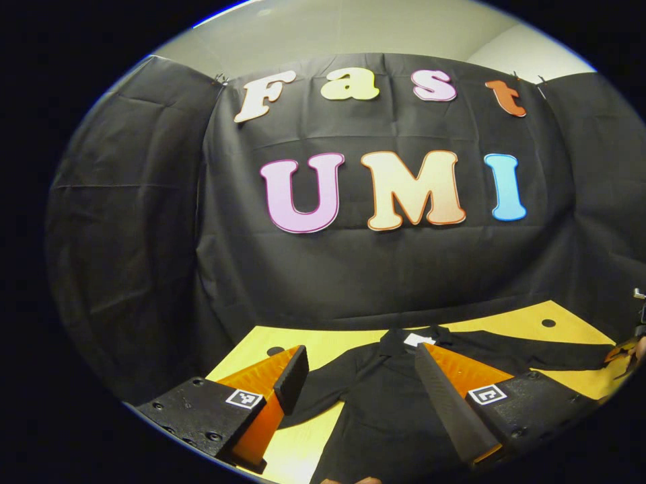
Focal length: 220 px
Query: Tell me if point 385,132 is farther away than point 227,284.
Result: no
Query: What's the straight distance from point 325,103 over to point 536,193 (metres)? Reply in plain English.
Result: Close to 1.005 metres.
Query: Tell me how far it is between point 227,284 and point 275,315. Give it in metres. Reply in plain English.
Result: 0.259 metres or so.
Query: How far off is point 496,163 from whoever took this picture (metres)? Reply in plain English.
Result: It's about 0.563 metres away.
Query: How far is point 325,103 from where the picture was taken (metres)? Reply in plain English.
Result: 0.725 metres, roughly.
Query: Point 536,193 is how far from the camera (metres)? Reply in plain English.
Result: Close to 0.526 metres.
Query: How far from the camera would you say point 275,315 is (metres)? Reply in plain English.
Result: About 0.796 metres.
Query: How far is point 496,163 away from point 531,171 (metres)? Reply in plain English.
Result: Just about 0.214 metres.
